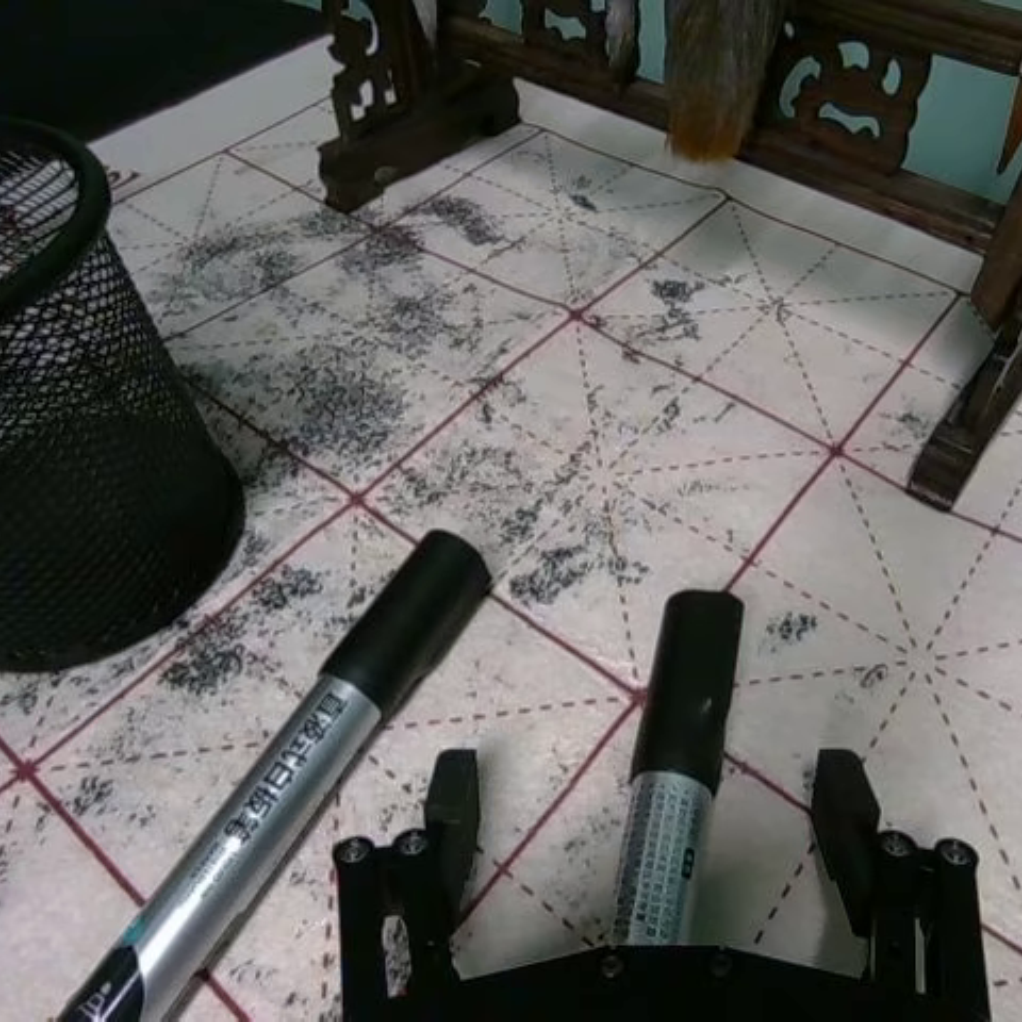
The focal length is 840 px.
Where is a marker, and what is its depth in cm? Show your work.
Position in the image: (311, 750)
Endpoints: (249, 771), (312, 818)
Size in pixels = √((312 − 249)² + (818 − 771)²) = 79 px
Physical size ≈ 1.6 cm
Depth = focal length × physical size / size in pixels = 840 × 1.6 / 79 = 17.0 cm
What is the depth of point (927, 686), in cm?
20.2
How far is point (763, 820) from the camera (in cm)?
18.3
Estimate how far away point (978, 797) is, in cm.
18.5
